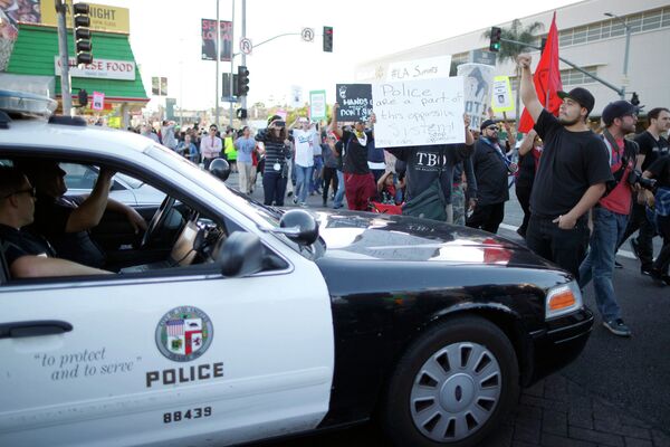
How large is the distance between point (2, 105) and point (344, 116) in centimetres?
618

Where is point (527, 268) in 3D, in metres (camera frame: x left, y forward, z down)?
(-1.00, 2.76, 0.23)

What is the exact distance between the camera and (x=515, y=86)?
170 ft

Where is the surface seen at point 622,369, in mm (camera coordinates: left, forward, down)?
(-2014, 3734, 1021)

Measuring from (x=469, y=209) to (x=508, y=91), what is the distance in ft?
15.5

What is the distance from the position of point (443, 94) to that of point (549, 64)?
4.96 ft

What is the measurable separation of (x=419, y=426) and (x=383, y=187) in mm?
6912

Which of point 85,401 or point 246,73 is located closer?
point 85,401

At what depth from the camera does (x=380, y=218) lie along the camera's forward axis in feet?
11.8

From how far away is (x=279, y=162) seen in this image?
9.91 meters

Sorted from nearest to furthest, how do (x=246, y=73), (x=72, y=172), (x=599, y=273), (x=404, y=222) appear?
(x=404, y=222) → (x=599, y=273) → (x=72, y=172) → (x=246, y=73)

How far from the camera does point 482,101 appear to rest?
5961 mm

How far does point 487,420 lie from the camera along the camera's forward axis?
2.66m

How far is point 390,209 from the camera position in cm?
658

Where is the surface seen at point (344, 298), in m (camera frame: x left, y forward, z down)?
(-0.04, 2.26, 0.32)

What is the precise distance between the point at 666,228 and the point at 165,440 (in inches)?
219

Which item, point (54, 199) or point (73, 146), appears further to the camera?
point (54, 199)

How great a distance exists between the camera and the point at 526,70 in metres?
4.20

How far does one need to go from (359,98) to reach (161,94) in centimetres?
4158

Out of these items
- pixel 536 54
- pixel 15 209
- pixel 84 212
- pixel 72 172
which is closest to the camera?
pixel 15 209

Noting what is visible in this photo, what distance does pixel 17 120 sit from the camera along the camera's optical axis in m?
2.22

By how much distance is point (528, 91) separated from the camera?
4.21 meters

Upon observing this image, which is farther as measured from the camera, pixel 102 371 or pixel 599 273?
pixel 599 273
